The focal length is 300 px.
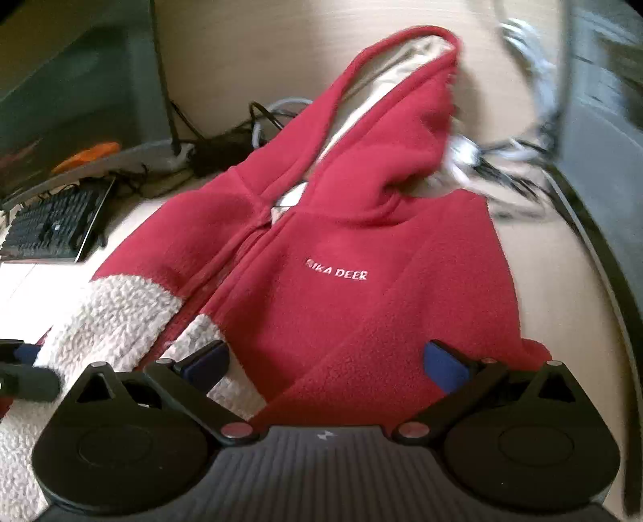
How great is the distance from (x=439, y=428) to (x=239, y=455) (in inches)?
1.69

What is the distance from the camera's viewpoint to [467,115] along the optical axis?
1.009 ft

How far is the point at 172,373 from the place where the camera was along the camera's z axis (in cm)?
7.9

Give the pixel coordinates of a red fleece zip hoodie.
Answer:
(361, 249)

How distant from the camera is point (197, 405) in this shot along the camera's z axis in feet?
0.21

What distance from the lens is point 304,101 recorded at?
340 mm

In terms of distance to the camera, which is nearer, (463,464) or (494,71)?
(463,464)

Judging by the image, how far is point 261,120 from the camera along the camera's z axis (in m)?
0.34

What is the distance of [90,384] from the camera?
6.2 centimetres

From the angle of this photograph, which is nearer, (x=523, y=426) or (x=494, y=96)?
(x=523, y=426)

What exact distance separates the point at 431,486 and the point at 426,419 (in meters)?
0.02

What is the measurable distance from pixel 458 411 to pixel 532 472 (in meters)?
0.03

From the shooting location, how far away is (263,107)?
1.141 feet

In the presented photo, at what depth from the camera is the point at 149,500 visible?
0.109ft

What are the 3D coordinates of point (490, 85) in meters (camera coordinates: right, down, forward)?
(0.202, -0.241, 0.280)

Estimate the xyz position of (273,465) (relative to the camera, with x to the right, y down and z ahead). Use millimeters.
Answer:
(-11, 36, 48)
